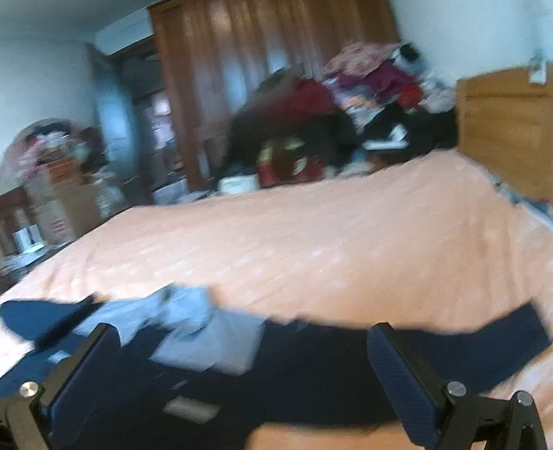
1. I want the one farther from the camera, the bed located at (339, 250) or the dark navy garment located at (292, 386). Tell me briefly.
The farther one is the bed.
2. So how far is the spot at pixel (185, 401) from the bed located at (339, 250) (centimetres)? Tell me briefly.
approx 44.9 cm
3. Give the depth of the spot at pixel (318, 217) relative to the camera. Measure in centimetres. Tell me briefly.
About 81.7 cm.
4. From where this photo was taken, how far away is the spot at pixel (185, 401) (centimetres)? Tell me briefly.
29.2 cm, roughly.
5. Which of the two, the spot at pixel (145, 321) or the spot at pixel (279, 96), is further from the camera? Tell me briefly.
The spot at pixel (279, 96) sits farther back.
6. Between the dark navy garment located at (292, 386) and the spot at pixel (468, 262), how far is it (centimetres)? Tell me briefly.
approx 39.7 cm
7. how much further is the spot at pixel (194, 213) than the spot at pixel (468, 262) from the cam
Measure in centimetres. Tell me briefly.
Estimated 55.5 cm.
8. What's the depth of the spot at pixel (446, 183) in this frame (centimetres)? Tell me briefly.
Around 74.5 cm.
